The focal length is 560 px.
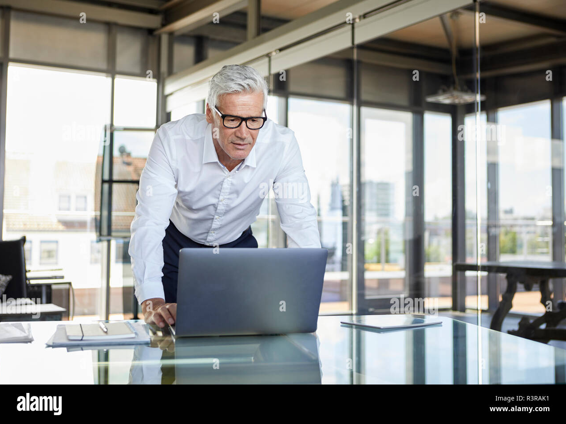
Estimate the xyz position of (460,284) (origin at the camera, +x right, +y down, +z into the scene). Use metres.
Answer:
(1.06, 0.44, 3.38)

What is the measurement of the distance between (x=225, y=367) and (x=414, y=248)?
9.22ft

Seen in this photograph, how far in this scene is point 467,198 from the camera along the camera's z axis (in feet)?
11.0

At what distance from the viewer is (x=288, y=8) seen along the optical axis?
14.3ft

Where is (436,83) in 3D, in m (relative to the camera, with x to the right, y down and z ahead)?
(0.97, -0.82, 3.59)

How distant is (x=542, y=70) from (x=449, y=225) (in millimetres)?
1026

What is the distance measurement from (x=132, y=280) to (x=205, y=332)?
484 cm

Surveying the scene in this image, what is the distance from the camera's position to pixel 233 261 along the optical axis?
1.31m

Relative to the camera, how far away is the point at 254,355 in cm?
119

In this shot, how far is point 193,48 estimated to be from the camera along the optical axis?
606cm

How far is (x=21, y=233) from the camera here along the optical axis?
18.4 feet

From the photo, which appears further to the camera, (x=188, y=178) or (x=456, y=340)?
(x=188, y=178)

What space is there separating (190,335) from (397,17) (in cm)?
276

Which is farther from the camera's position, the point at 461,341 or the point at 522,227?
the point at 522,227

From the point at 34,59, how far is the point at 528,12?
4.59 meters

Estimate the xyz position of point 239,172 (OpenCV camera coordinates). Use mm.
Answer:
(-167, -149, 2145)

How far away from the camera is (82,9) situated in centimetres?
578

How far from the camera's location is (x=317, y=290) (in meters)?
1.40

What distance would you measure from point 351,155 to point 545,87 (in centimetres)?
135

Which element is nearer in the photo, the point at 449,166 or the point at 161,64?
the point at 449,166

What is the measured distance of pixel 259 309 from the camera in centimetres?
137

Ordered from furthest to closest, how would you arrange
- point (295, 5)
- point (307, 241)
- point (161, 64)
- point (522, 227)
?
1. point (161, 64)
2. point (295, 5)
3. point (522, 227)
4. point (307, 241)

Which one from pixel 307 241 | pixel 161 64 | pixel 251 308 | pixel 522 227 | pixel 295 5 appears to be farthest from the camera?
pixel 161 64
